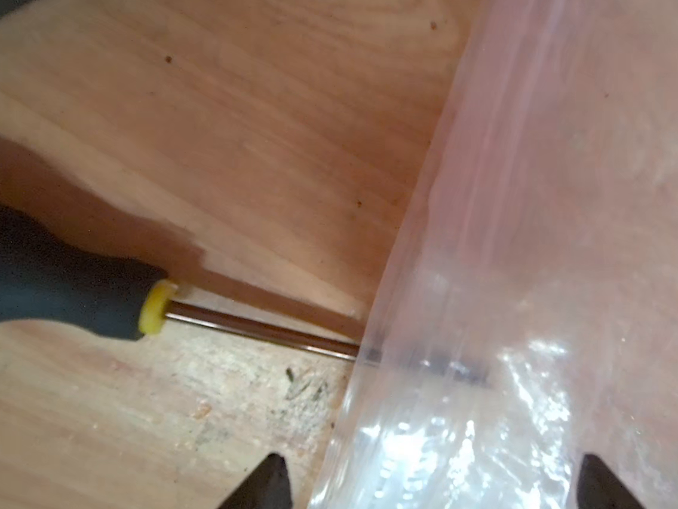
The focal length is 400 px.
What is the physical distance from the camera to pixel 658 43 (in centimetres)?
10.2

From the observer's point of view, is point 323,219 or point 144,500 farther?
point 144,500

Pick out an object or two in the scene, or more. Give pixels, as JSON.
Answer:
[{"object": "zip-seal strip", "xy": [470, 180]}]

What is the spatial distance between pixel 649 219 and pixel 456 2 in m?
0.087

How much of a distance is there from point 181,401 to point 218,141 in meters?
0.073

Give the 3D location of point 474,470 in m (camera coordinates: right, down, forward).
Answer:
(0.048, 0.071, 0.134)

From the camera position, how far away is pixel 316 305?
4.93 inches

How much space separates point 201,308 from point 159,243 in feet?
0.065

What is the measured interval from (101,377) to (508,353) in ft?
0.400

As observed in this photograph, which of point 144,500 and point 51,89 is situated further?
point 144,500

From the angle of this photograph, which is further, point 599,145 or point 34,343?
point 34,343

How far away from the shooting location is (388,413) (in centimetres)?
13.1

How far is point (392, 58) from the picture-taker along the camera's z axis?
109 mm

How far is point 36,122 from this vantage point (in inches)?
4.65

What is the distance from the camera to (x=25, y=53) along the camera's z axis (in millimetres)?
115

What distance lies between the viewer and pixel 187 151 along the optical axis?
118 mm

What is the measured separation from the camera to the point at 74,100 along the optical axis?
116 millimetres

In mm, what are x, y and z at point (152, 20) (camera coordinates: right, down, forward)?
(-44, -54, 111)
